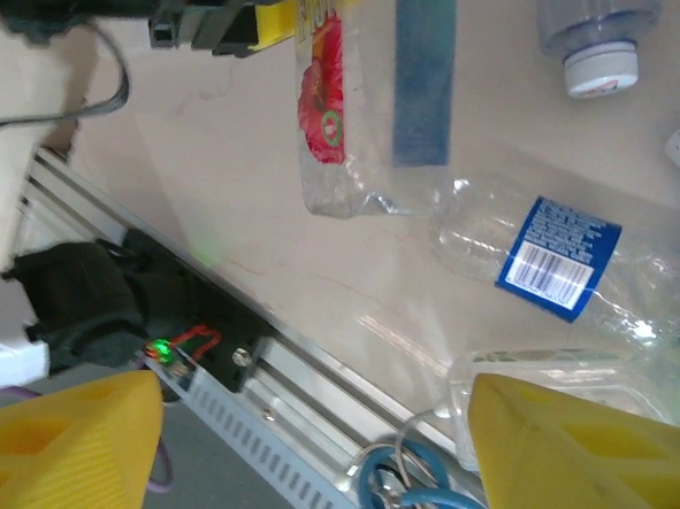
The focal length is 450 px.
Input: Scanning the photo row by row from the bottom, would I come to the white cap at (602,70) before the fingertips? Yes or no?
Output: no
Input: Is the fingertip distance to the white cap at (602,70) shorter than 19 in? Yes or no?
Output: yes
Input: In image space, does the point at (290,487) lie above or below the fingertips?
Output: below
